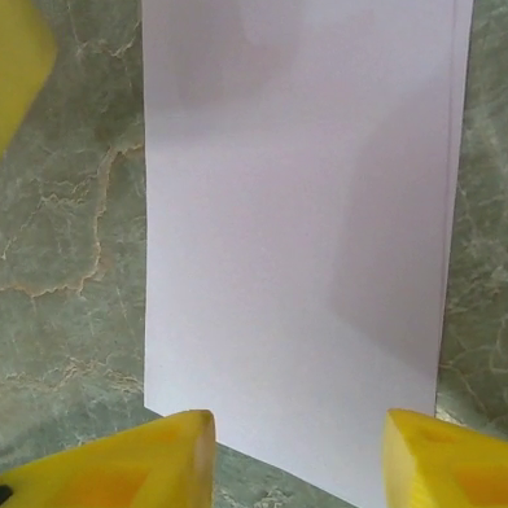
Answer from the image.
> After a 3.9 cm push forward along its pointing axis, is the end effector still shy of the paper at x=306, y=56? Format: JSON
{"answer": true}
